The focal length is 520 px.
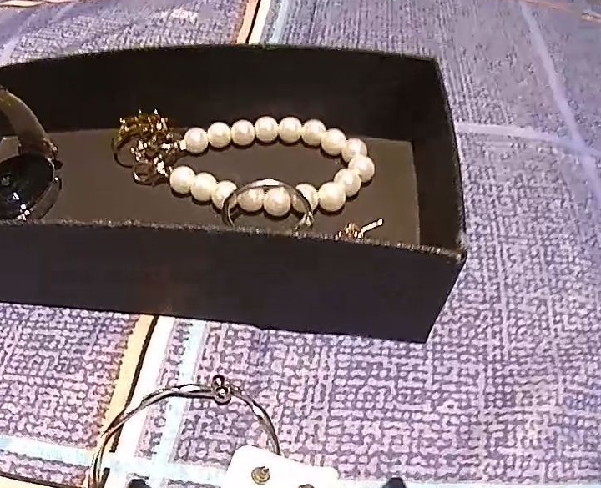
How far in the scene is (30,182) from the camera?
0.188m

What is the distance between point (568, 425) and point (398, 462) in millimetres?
54

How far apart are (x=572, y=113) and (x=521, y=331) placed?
0.136m

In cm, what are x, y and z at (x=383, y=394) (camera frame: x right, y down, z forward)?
(2.4, 4.2, 13.9)

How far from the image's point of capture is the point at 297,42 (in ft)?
0.850

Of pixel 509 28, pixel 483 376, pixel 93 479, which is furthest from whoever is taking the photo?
pixel 509 28

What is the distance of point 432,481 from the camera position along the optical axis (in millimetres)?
122

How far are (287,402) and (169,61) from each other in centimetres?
13.5

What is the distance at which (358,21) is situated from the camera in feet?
0.899

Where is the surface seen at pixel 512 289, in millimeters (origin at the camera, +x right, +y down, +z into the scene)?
(71, 12, 161)

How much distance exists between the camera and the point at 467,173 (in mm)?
197

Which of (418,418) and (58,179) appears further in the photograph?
(58,179)

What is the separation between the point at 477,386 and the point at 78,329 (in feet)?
0.413

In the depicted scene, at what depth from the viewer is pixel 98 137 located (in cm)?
21.4

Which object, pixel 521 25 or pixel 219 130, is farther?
pixel 521 25

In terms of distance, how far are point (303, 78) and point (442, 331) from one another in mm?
106

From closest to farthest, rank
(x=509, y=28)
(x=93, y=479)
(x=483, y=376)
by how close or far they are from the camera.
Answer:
1. (x=93, y=479)
2. (x=483, y=376)
3. (x=509, y=28)

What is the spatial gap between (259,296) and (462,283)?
6.9cm

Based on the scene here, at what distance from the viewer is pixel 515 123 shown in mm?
216

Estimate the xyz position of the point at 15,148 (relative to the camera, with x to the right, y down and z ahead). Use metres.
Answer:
(-0.131, -0.051, 0.214)

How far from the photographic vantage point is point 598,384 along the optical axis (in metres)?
0.137

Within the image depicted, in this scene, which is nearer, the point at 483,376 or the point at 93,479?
the point at 93,479

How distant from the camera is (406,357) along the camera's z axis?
0.148 meters
